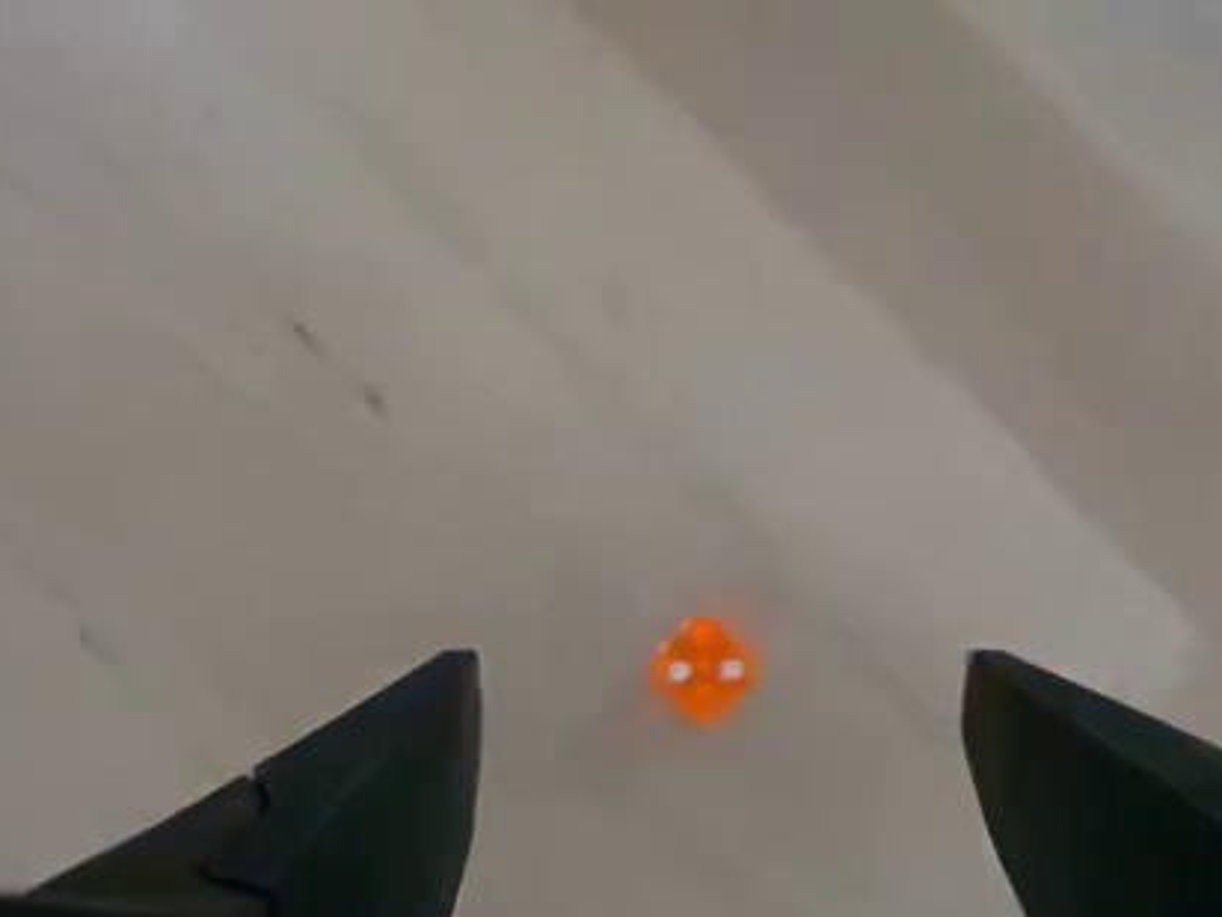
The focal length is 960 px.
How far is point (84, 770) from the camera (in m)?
0.17
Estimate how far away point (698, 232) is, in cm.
17.1
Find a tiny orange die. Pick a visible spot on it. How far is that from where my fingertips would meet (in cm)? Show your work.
Where the fingertips would meet: pixel (739, 693), depth ≈ 10.9 cm
Tiny orange die: pixel (707, 669), depth ≈ 16.7 cm
Ahead = object depth - fingertip depth = 16.7 - 10.9 = 5.8 cm
Right of the fingertips ≈ 0.0 cm
Down from the fingertips ≈ 0.6 cm
Total distance = sqrt(ahead^2 + right^2 + down^2) = sqrt(5.8^2 + 0.0^2 + 0.6^2) = 5.8 cm
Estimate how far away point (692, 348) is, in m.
0.17
